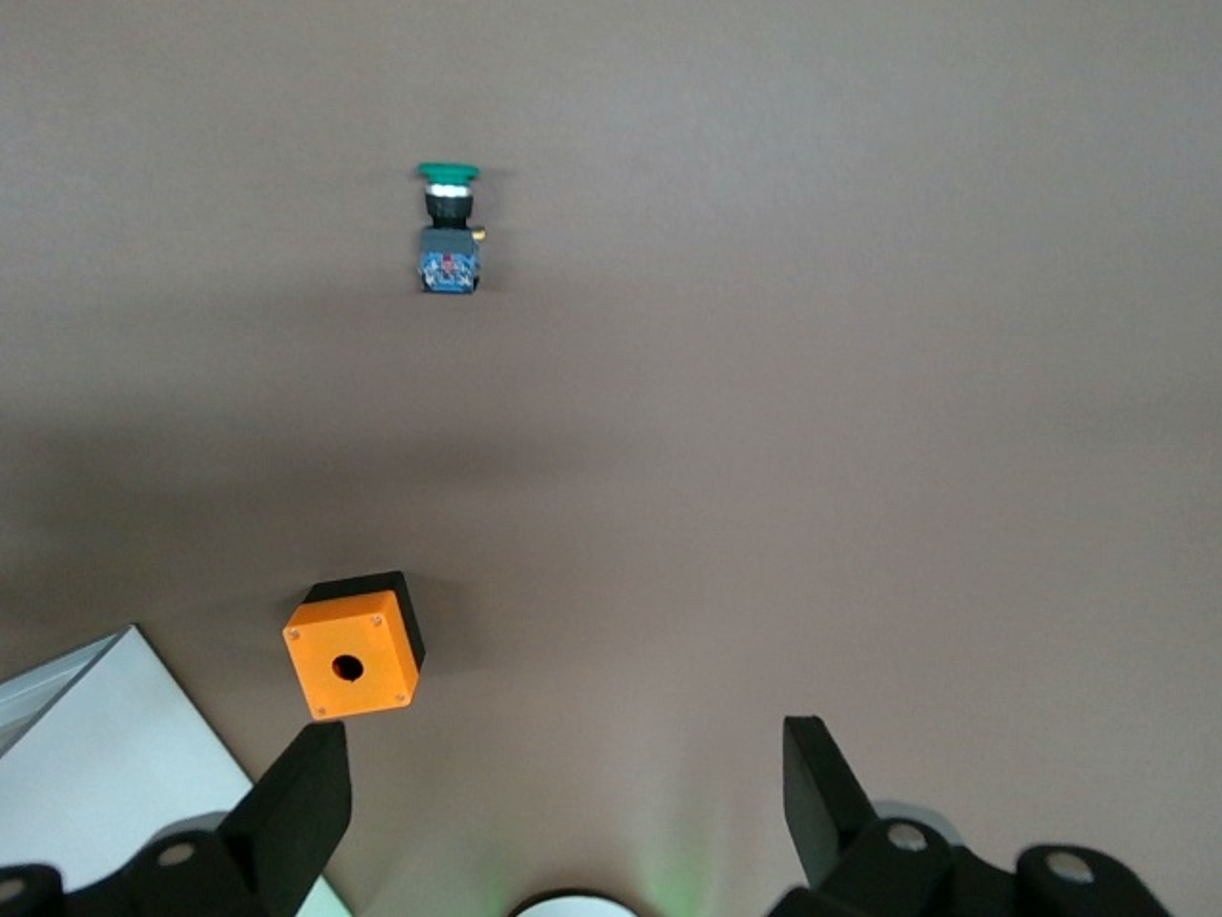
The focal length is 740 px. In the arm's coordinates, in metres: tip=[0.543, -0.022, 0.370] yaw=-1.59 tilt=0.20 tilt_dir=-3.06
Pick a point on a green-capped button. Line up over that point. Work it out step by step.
Green-capped button: at (451, 230)
Going straight down, the gripper lands at: (582, 376)
Error right in the image ≈ -0.081 m
Error up in the image ≈ 0.101 m
Image right, in the arm's axes = (cos(yaw), sin(yaw)) = (cos(-1.59), sin(-1.59)) = (-0.019, -1.000)
Image up, in the arm's axes = (-sin(yaw), cos(yaw)) = (1.000, -0.019)
Move = error right * image right + error up * image up = -0.081 * (-0.019, -1.000) + 0.101 * (1.000, -0.019) = (0.103, 0.079) m
New position = tip + move = (0.543, -0.022) + (0.103, 0.079) = (0.646, 0.057) m
Length of the move = sqrt(0.103^2 + 0.079^2) = 0.130 m
Lined up before moving (within 0.02 m)? 0.130 >= 0.02, so no
